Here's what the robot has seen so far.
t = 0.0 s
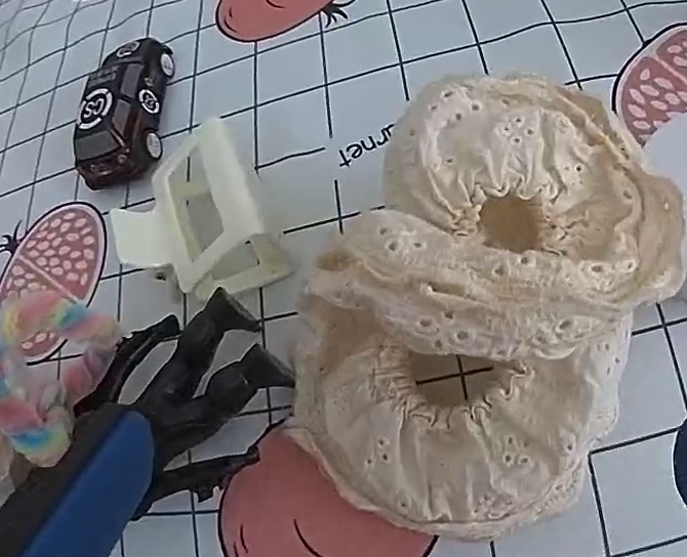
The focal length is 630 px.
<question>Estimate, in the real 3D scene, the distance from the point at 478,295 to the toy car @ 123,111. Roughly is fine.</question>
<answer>Measured point to point, the point at 478,295 and the toy car @ 123,111 are 17 cm apart.</answer>
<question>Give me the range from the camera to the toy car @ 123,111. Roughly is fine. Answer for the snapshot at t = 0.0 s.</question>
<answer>The estimated depth of the toy car @ 123,111 from the camera is 23 cm.</answer>
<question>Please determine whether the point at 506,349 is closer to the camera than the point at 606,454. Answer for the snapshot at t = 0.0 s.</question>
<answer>Yes.</answer>
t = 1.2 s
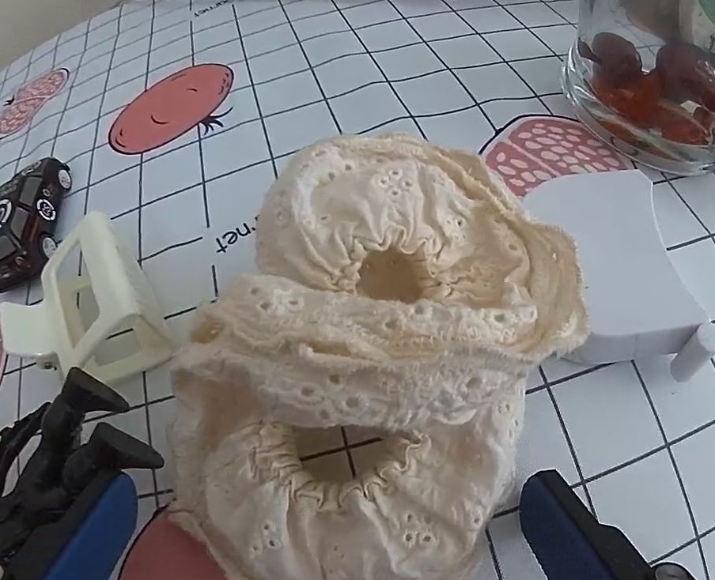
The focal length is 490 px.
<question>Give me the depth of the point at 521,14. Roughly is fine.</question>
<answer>The estimated depth of the point at 521,14 from the camera is 23 cm.</answer>
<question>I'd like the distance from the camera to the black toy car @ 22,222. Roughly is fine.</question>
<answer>The photo places the black toy car @ 22,222 at a depth of 17 cm.</answer>
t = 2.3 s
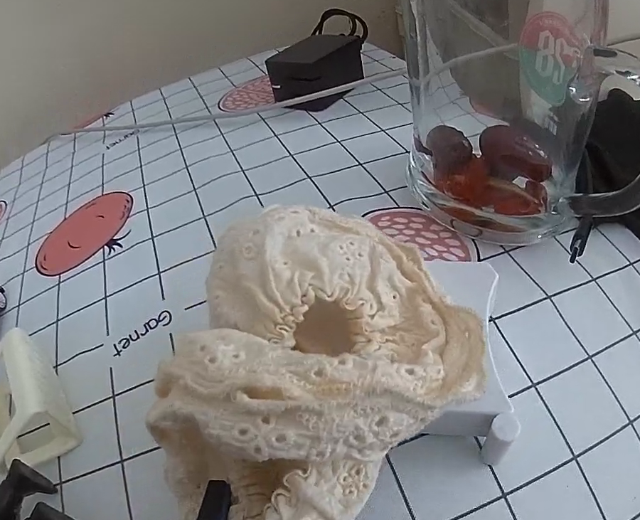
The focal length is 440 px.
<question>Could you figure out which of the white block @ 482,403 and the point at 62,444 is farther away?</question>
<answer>Comparing the white block @ 482,403 with the point at 62,444, the object at greater depth is the point at 62,444.</answer>
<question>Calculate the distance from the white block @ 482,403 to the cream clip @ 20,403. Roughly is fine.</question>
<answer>The white block @ 482,403 and the cream clip @ 20,403 sit about 15 cm from each other.</answer>
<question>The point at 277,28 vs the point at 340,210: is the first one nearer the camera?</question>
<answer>No.</answer>
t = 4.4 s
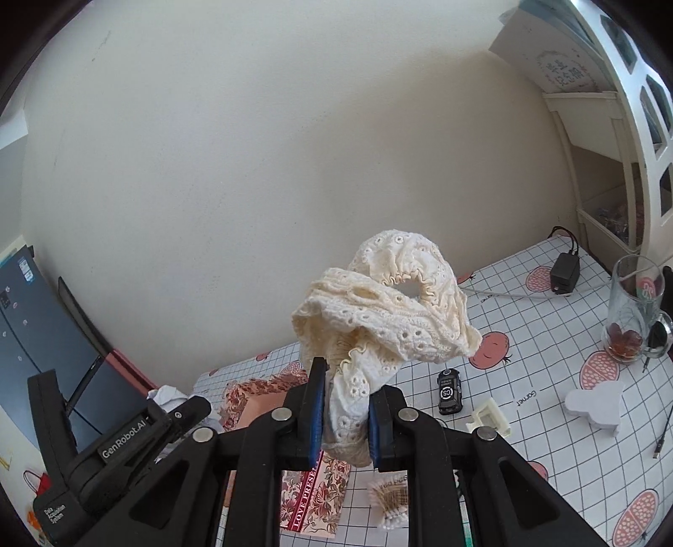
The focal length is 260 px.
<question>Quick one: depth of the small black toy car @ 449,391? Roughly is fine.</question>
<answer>The small black toy car @ 449,391 sits 31 cm from the camera.</answer>
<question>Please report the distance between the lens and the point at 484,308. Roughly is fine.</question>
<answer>The point at 484,308 lies at roughly 41 cm from the camera.</answer>
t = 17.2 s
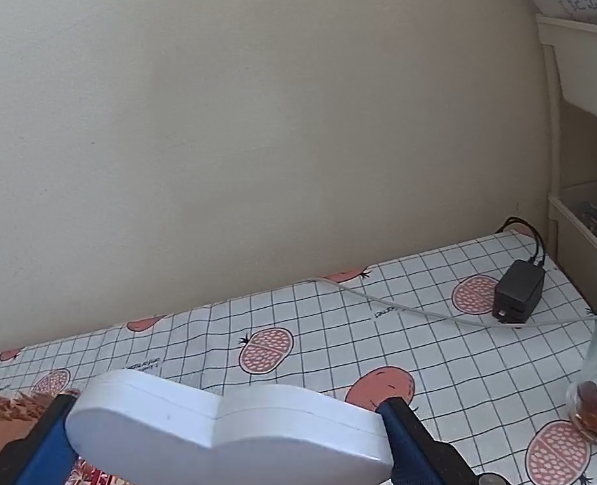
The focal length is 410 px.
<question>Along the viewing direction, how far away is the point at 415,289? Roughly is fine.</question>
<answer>In camera coordinates, the point at 415,289 has a depth of 48 cm.</answer>
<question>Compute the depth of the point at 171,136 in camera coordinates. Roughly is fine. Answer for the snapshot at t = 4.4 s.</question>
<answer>From where the picture was taken, the point at 171,136 is about 46 cm away.</answer>
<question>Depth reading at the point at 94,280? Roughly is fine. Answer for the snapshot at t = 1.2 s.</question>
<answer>The z-distance from the camera to the point at 94,280 is 13 cm.</answer>
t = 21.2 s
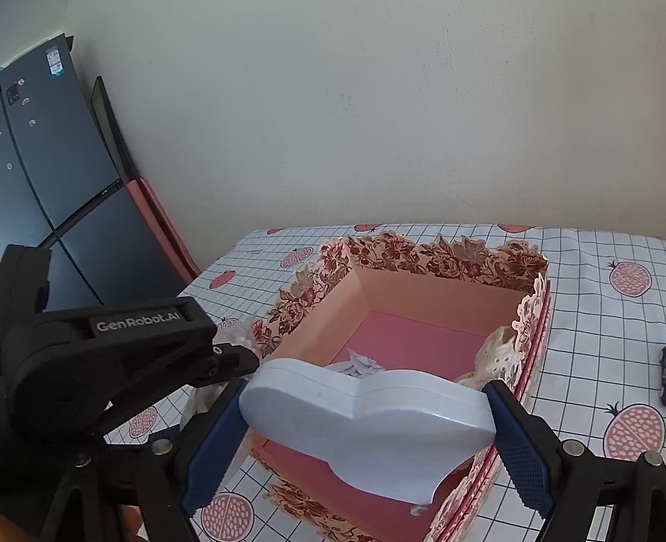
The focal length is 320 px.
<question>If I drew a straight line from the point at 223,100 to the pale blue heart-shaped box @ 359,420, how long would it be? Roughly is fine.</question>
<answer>The Euclidean distance from the point at 223,100 to the pale blue heart-shaped box @ 359,420 measures 90 cm.</answer>
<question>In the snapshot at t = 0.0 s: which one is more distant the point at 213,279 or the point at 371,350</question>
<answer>Of the two, the point at 213,279 and the point at 371,350, the farther is the point at 213,279.</answer>
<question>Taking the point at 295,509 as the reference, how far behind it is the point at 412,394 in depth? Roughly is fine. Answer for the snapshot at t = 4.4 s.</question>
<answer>Subtracting the depth of the point at 295,509 from that of the point at 412,394 gives 16 cm.</answer>
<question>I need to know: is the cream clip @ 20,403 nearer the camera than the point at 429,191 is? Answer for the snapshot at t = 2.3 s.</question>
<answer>Yes.</answer>
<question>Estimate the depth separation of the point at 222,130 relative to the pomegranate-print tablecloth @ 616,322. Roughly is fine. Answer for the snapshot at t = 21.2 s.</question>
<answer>With the pomegranate-print tablecloth @ 616,322 set to zero depth, the point at 222,130 sits at 60 cm.</answer>
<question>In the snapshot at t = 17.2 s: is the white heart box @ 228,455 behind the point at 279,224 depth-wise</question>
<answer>No.</answer>
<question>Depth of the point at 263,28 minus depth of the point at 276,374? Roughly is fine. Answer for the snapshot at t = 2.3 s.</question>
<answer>The range offset of the point at 263,28 beyond the point at 276,374 is 35 cm.</answer>
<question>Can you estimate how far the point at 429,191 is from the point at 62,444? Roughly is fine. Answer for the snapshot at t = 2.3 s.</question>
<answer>distance from the point at 62,444 to the point at 429,191 is roughly 19 cm</answer>
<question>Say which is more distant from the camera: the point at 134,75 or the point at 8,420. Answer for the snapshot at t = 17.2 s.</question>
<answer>Of the point at 134,75 and the point at 8,420, the more remote from the camera is the point at 134,75.</answer>
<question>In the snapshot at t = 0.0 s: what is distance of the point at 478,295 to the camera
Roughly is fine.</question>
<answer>The camera is separated from the point at 478,295 by 12 cm.</answer>
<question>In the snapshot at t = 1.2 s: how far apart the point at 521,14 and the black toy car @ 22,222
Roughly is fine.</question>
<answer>A straight line from the point at 521,14 to the black toy car @ 22,222 would be 27 cm long.</answer>
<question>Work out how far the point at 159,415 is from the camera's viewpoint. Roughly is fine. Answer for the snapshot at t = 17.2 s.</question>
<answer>Along the camera's viewing axis, the point at 159,415 is 9 cm out.</answer>
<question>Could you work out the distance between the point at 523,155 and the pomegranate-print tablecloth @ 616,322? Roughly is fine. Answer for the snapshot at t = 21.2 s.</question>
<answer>Between the point at 523,155 and the pomegranate-print tablecloth @ 616,322, the distance is 31 cm.</answer>
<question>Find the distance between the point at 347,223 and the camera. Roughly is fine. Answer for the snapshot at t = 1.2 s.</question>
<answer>The photo places the point at 347,223 at a depth of 10 cm.</answer>
